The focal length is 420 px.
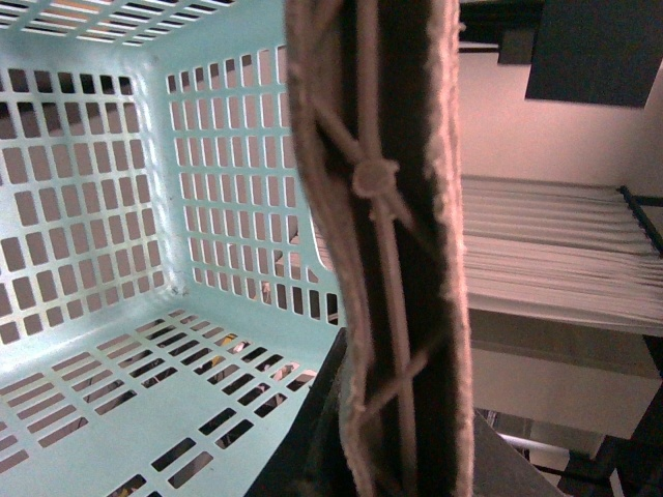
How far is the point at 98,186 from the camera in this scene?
0.303 m

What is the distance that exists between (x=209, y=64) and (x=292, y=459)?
28.3cm

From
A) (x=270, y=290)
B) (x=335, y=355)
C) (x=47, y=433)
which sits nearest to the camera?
(x=335, y=355)

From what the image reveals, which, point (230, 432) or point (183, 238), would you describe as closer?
point (230, 432)

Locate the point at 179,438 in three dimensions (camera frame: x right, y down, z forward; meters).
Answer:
(-0.088, 0.107, 0.239)

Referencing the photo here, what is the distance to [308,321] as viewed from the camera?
11.88 inches

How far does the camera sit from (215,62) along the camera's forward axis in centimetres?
28.0

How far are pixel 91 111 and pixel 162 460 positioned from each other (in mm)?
252

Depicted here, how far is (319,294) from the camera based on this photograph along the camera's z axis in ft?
0.942

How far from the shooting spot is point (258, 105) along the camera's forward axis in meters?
0.279

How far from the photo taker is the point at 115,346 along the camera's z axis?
1.036 feet

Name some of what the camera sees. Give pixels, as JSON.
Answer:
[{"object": "handle", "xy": [399, 238]}]

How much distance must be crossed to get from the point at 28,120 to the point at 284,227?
186mm

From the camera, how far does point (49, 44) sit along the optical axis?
257 mm

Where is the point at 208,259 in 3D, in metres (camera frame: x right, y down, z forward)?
(-0.106, 0.005, 0.357)

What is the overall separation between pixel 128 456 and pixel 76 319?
0.422 feet

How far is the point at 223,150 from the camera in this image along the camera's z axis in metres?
0.348

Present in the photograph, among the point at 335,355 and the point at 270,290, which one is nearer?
the point at 335,355
